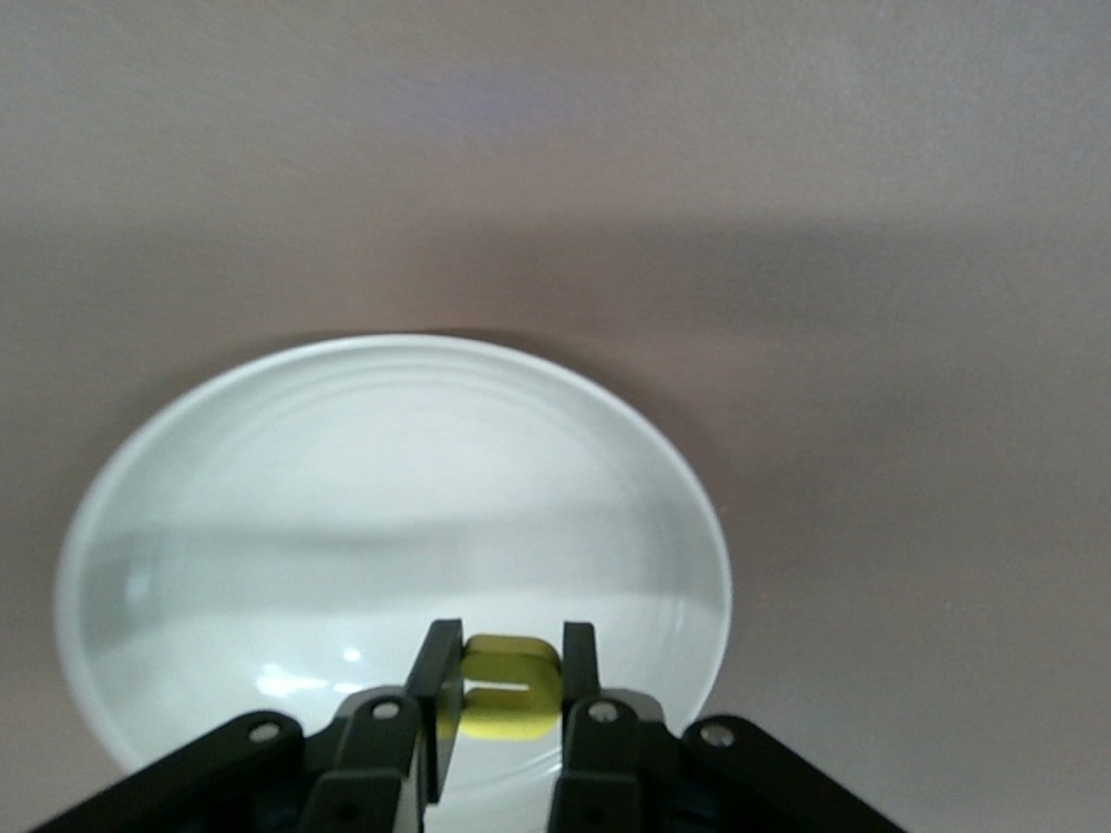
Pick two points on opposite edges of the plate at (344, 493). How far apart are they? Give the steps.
Actual span ~ 18.8 cm
Opposite edges: (60, 565), (715, 519)
Span in the image = sqrt((715 - 60)**2 + (565 - 519)**2) = 657 px
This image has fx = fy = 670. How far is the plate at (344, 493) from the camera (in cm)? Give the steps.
Distance = focal length * actual span / span in the image = 670 * 18.8 / 657 = 19.2 cm
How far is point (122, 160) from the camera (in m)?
0.171
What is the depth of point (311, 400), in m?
0.193
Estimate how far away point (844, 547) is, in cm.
24.2
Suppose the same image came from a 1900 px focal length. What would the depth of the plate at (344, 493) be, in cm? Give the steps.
Distance = focal length * actual span / span in the image = 1900 * 18.8 / 657 = 54.4 cm
